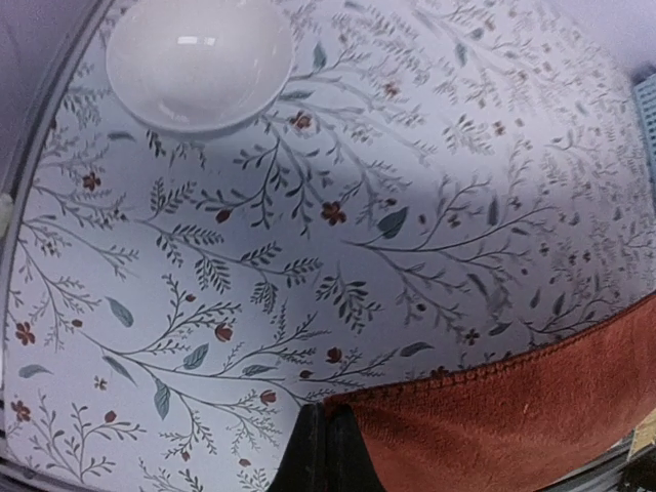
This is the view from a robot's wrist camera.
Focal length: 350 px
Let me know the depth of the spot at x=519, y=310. 30.1cm
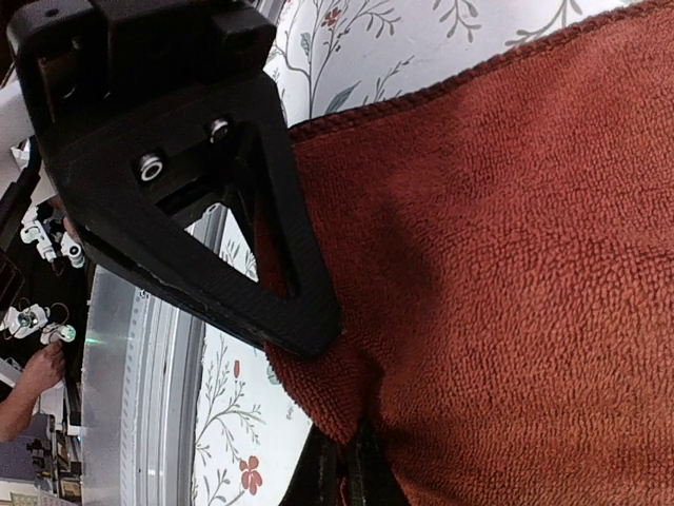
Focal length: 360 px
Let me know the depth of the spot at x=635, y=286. 4.9cm
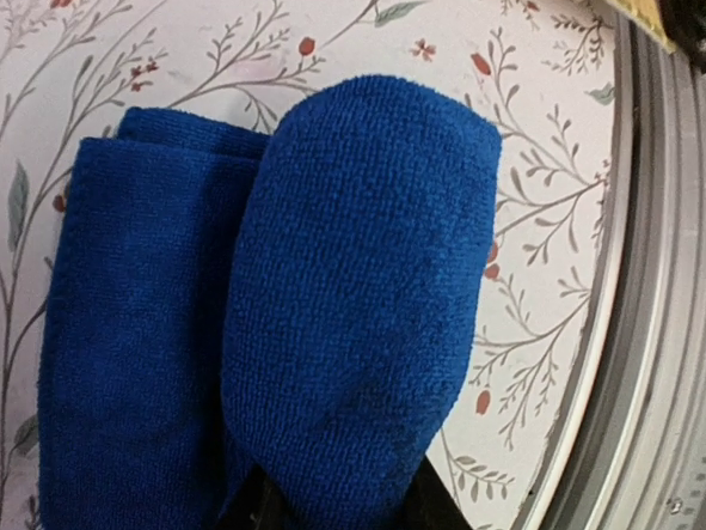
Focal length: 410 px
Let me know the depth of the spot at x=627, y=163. 18.3cm
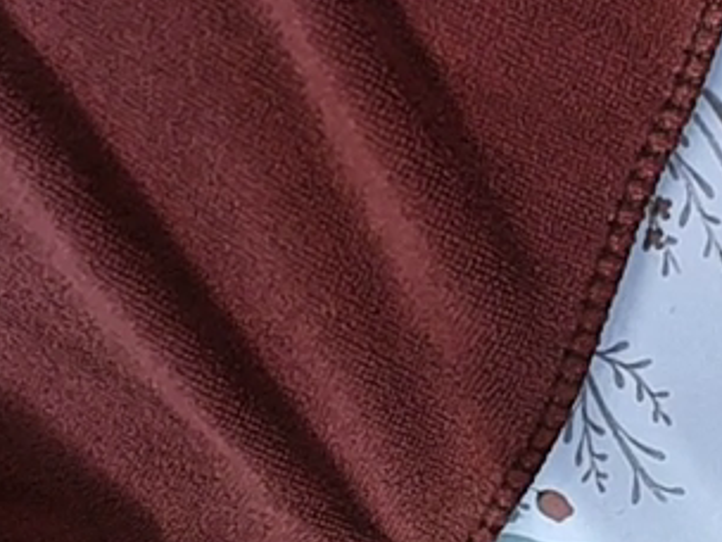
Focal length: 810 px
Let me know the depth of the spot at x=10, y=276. 14.4cm
